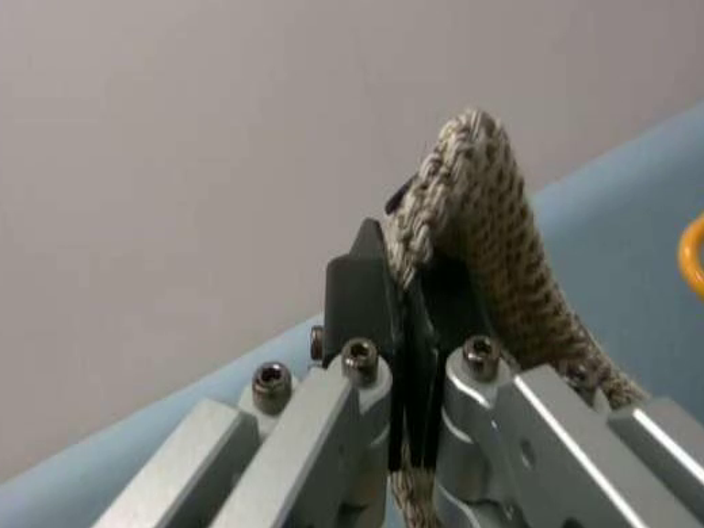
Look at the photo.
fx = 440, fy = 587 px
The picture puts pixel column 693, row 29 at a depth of 766 mm.
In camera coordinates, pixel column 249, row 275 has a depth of 679 mm.
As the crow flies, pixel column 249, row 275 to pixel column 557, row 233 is 444 mm.
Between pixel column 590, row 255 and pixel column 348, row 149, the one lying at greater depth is pixel column 348, row 149.
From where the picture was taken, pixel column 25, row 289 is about 641 mm away.
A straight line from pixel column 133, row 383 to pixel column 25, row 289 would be 191 mm long.
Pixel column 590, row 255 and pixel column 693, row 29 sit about 452 mm from each other.
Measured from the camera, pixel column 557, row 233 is 585 mm away.
